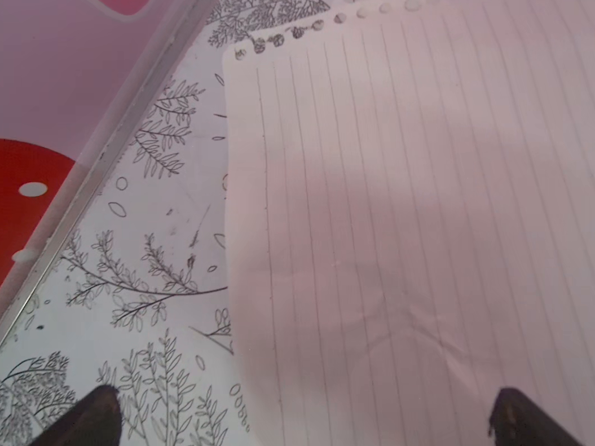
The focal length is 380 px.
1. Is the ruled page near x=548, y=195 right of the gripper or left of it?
Right
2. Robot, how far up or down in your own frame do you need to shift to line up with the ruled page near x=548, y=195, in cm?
Up: 2.8 centimeters
